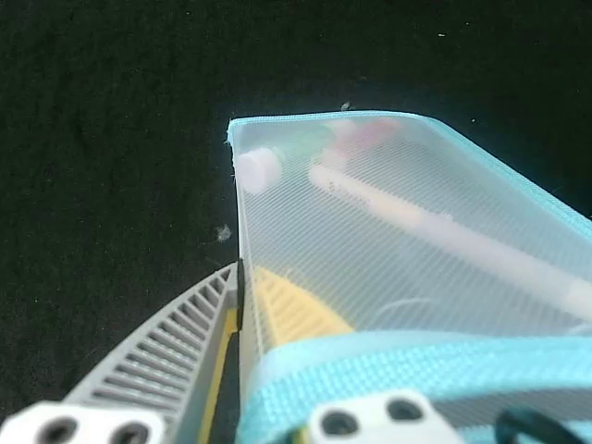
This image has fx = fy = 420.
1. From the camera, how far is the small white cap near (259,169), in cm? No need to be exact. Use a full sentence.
The small white cap near (259,169) has a depth from the camera of 23 centimetres.
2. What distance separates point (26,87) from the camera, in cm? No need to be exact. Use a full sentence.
Point (26,87) appears at a camera distance of 25 centimetres.
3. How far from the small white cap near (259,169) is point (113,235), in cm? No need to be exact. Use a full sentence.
The distance separating point (113,235) and the small white cap near (259,169) is roughly 9 centimetres.
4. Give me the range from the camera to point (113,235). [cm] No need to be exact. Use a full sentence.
The image puts point (113,235) at a depth of 25 centimetres.
